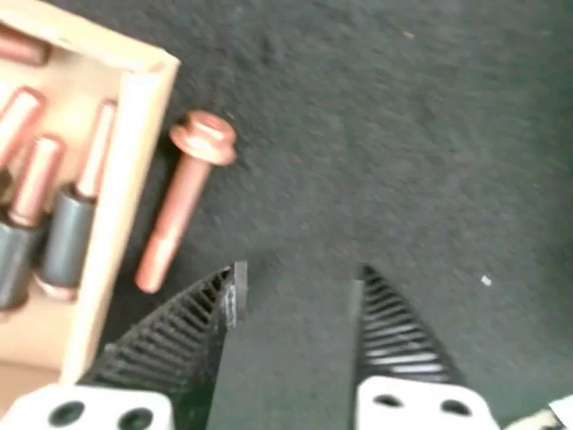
How far apart are the spot at (568, 156) and the copper bolt seen at (183, 215) in real space, point to point? (in centimeters) 16
How far apart are the spot at (301, 105) and the spot at (481, 46) in real space, point to point? (in centimeters) 7
How far apart are the spot at (452, 121) and the spot at (301, 397) in real space, point to point? (in centimeters) 17
How far apart are the spot at (274, 408) and the spot at (143, 302) in real space, point to point? (in centimeters) 10
Is the copper bolt seen at (183, 215) less than 22 cm from the camera? Reply YES or NO. YES
Less than 9 cm between the lens and the spot at (568, 156)? Reply YES or NO. NO
